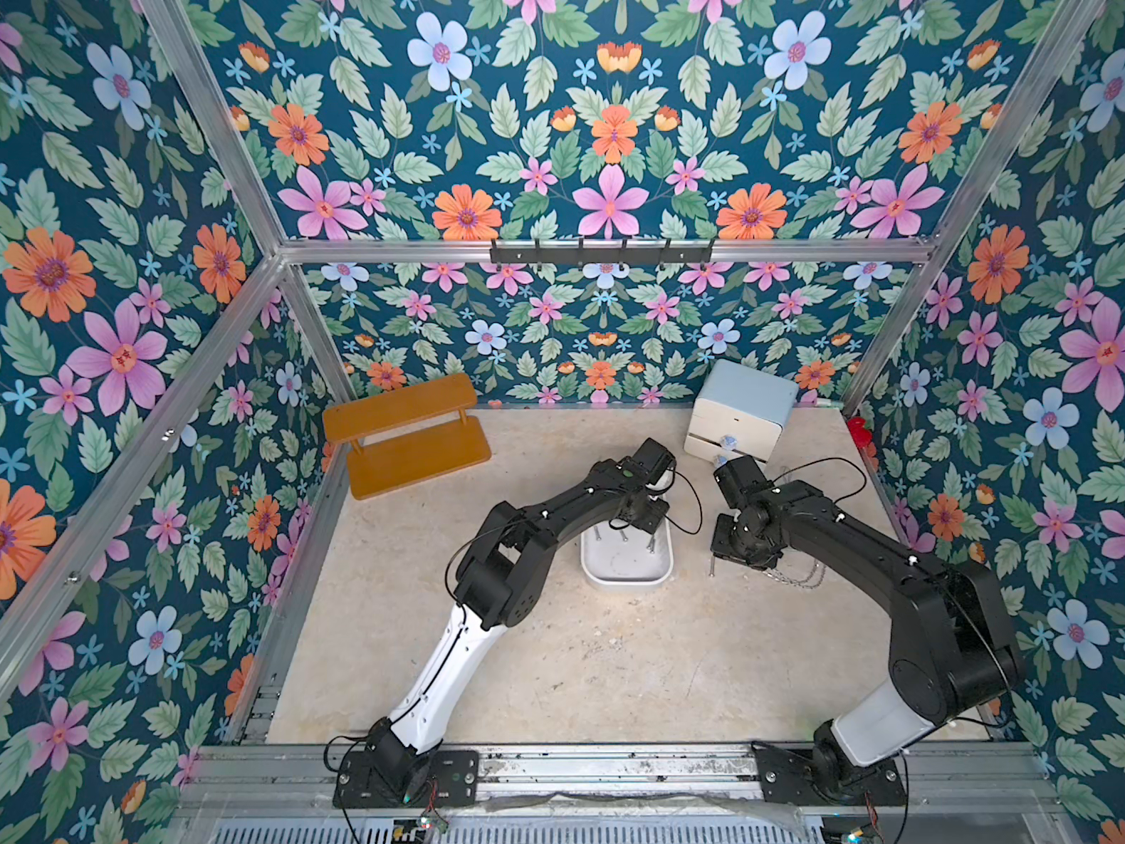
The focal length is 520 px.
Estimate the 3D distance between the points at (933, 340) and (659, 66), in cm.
69.5
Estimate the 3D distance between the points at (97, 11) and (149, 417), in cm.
47.9
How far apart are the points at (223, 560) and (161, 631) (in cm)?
14.2
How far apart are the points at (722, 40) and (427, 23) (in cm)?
40.3
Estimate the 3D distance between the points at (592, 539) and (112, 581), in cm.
70.2
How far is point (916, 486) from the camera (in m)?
1.042
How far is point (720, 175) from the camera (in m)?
0.862
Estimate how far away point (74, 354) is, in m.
0.594
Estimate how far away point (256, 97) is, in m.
0.775
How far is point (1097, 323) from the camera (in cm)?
68.2
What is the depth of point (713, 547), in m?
0.826
